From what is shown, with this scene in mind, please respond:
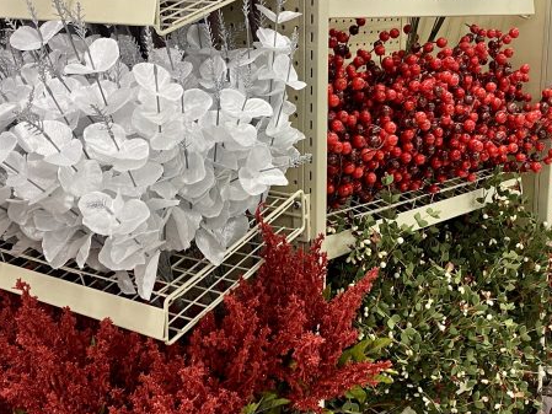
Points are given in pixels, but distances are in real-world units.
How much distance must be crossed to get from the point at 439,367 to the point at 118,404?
2.07 feet

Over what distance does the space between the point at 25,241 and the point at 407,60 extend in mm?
774

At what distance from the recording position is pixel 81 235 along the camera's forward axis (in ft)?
4.01

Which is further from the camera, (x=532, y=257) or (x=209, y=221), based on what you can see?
(x=532, y=257)

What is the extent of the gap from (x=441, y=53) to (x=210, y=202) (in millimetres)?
766

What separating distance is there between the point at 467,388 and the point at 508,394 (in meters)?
0.13

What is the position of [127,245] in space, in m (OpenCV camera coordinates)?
(-0.19, 0.05, 1.14)

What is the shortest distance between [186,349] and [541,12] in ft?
4.00

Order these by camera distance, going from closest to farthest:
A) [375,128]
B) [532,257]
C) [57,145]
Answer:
[57,145], [375,128], [532,257]

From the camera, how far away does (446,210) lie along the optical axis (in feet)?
5.97

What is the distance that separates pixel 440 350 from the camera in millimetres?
1645

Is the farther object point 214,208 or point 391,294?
point 391,294

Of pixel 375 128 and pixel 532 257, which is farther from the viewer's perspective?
pixel 532 257

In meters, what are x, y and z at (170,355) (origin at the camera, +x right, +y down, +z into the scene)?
(-0.16, 0.23, 1.38)

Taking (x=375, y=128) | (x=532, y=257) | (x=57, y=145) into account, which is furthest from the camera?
(x=532, y=257)

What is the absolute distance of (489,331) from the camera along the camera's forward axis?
1.71 meters

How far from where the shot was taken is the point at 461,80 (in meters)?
1.78

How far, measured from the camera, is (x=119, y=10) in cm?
118

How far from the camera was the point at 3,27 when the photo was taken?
159cm

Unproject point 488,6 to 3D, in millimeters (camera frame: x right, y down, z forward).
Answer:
(449, -423, 1821)

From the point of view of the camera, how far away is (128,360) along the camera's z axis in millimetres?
1346

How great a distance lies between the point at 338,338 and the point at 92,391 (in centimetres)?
36

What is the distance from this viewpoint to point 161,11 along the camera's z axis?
46.2 inches
